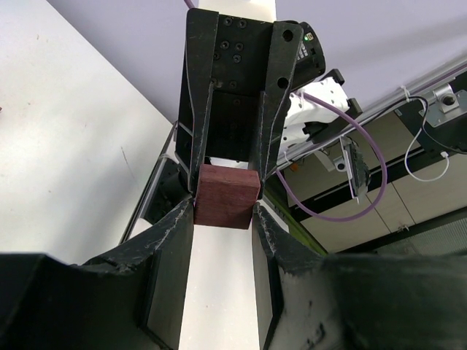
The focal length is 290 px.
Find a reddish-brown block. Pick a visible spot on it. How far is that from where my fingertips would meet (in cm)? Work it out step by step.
Where the fingertips would meet: pixel (221, 209), depth ≈ 14.9 cm
Reddish-brown block: pixel (228, 192), depth ≈ 14.2 cm
Forward = object depth - fingertip depth = 14.2 - 14.9 = -0.7 cm
Right of the fingertips ≈ 0.3 cm
Down from the fingertips ≈ -0.9 cm
Straight-line distance = √(forward² + right² + down²) = √((-0.7)² + 0.3² + (-0.9)²) = 1.2 cm
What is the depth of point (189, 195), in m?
0.611
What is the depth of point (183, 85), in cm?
19.8
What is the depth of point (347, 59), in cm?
66.3
